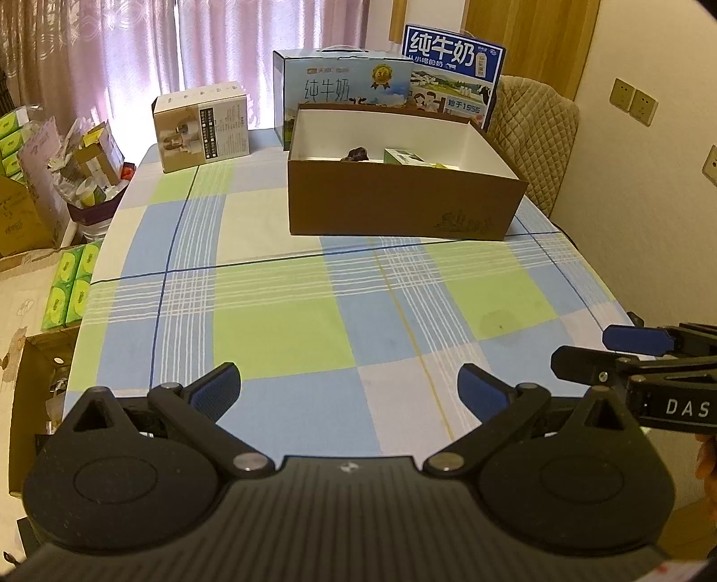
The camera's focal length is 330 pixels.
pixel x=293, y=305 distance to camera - 15.2 inches
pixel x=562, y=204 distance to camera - 39.7 inches
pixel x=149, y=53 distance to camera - 39.7 inches
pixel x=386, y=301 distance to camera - 15.8 inches
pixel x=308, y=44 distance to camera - 48.1 inches
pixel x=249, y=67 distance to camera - 49.3 inches
